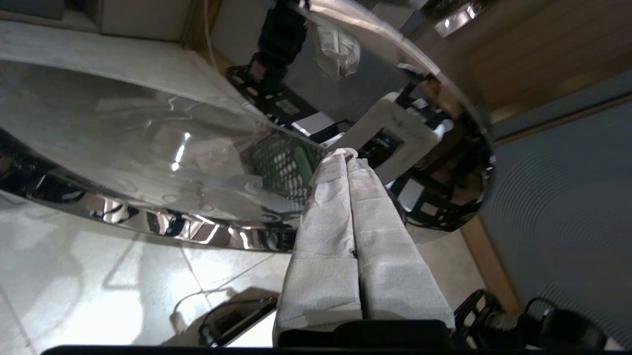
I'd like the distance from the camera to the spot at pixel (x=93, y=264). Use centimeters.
75.2 centimeters
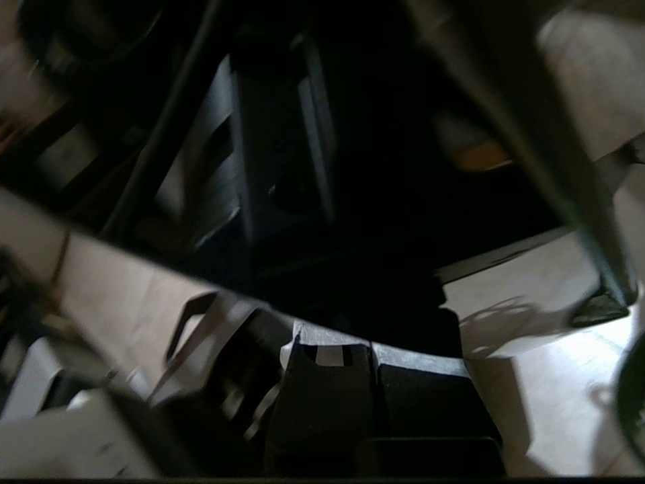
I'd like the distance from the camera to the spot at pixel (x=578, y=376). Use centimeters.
59.3 centimeters
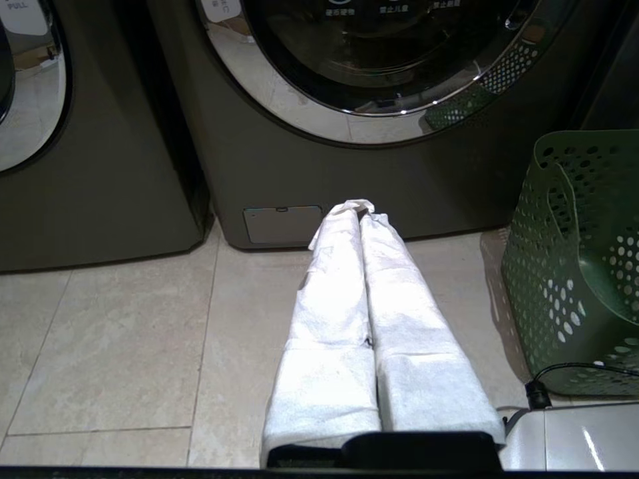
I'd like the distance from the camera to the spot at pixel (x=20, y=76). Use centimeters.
63.0 centimeters
